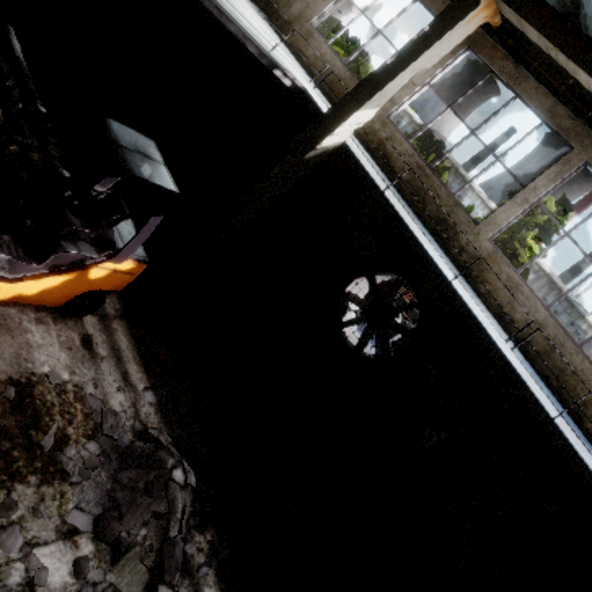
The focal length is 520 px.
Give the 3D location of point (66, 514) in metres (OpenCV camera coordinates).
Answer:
(-2.19, 2.09, 6.08)

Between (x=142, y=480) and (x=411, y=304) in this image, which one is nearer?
(x=142, y=480)

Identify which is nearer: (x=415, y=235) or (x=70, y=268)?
(x=70, y=268)

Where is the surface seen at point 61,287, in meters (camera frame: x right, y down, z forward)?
(-2.80, -0.18, 7.06)

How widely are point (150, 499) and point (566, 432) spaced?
222 inches

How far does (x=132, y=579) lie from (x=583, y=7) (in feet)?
38.7

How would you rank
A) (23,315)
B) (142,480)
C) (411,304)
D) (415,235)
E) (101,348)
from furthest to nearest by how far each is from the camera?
(411,304) > (415,235) > (101,348) > (23,315) > (142,480)

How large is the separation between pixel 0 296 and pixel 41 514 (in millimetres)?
2439

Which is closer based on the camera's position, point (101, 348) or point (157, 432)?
point (157, 432)

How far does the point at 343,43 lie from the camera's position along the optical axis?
103 ft

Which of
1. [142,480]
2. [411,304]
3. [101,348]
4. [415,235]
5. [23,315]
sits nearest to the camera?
[142,480]

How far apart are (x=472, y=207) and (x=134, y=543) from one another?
24.9 meters

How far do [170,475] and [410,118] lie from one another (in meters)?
59.7

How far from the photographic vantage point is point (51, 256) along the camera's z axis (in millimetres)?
6631

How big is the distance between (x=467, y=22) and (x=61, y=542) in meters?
9.21

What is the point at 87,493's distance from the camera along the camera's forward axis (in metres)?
6.37

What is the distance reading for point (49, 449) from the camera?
6.37 meters

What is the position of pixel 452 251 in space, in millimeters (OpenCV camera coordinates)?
(3460, -981, 10963)

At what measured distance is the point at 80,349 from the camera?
754cm

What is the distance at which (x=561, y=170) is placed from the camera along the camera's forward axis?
993 cm

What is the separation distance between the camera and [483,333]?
8.15m

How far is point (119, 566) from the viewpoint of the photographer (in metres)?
6.12

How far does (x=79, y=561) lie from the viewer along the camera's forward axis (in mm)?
5847
